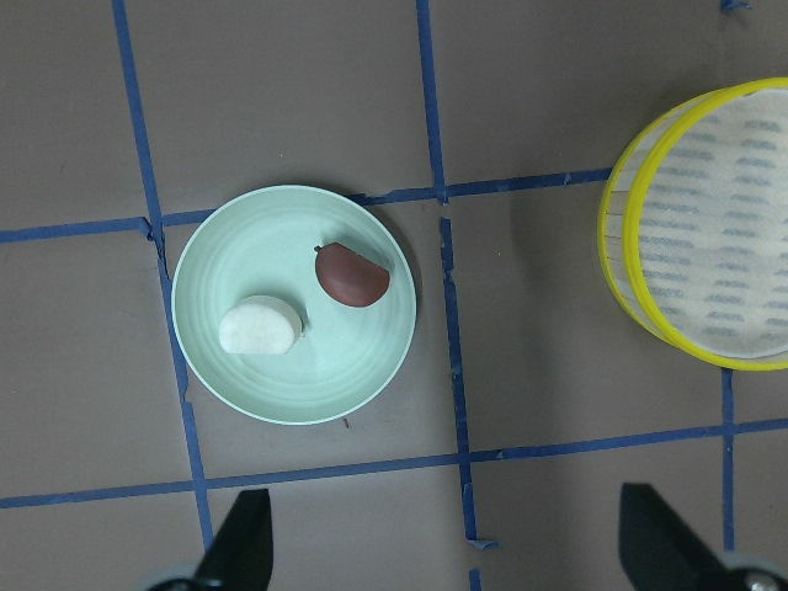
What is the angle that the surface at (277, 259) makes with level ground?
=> 2 degrees
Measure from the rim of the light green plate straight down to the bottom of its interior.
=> 2.2 cm
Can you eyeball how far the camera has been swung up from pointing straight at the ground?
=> 9 degrees
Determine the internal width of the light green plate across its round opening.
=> 19.2 cm
